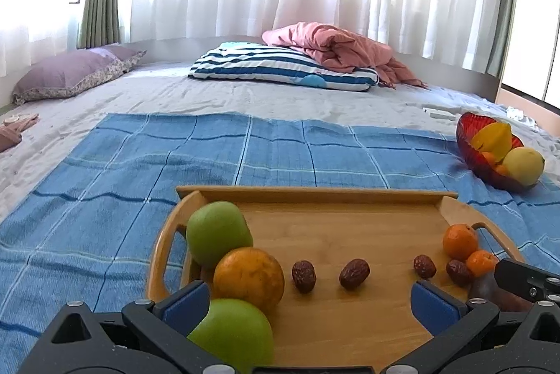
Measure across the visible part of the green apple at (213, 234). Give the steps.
Physical size ≈ 5.3 cm
Edge pixels: (189, 249), (243, 216)
Apparent size = √((243 - 189)² + (249 - 216)²) = 63 px
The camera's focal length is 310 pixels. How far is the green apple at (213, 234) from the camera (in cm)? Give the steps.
Distance from the camera = focal length · physical size / apparent size = 310 · 5.3 / 63 = 26.1 cm
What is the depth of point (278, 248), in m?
0.30
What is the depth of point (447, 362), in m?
0.06
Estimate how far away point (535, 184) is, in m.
0.51
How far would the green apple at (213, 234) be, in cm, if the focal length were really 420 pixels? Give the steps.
Distance from the camera = focal length · physical size / apparent size = 420 · 5.3 / 63 = 35.3 cm
